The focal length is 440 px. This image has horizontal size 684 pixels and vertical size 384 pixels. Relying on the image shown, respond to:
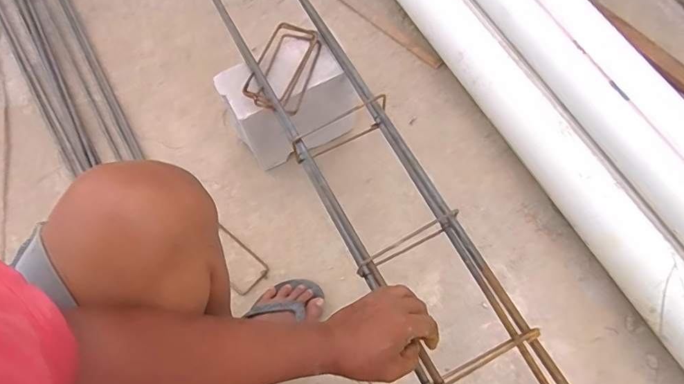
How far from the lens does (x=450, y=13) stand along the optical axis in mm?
872

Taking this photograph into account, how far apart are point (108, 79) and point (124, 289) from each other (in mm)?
826

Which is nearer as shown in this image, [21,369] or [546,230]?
[21,369]

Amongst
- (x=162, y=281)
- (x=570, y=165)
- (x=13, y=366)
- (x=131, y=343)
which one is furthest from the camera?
(x=570, y=165)

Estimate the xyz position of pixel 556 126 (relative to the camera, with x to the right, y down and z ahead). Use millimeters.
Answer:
(363, -109, 778)

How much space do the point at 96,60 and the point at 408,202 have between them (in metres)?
0.796

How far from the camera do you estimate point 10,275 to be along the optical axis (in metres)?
0.253

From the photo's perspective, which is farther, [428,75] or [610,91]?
[428,75]

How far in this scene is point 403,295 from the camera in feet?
1.554

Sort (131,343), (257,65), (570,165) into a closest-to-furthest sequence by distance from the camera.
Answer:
(131,343) → (257,65) → (570,165)

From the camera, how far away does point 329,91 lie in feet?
2.362

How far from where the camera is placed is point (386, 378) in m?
0.413

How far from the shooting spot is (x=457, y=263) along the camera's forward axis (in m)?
0.799

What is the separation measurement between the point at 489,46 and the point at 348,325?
61.4cm

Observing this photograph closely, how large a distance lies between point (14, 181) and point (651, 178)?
1.175m

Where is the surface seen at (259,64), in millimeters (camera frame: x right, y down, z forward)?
(-136, -206, 714)

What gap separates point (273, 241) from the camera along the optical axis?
824mm

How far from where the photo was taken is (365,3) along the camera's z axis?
1053 millimetres

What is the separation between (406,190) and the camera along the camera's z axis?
860mm

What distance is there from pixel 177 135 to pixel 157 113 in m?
0.074

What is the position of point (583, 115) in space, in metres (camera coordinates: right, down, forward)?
(0.407, -0.129, 0.777)

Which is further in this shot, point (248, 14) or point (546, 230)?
point (248, 14)

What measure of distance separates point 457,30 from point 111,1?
83.2 centimetres
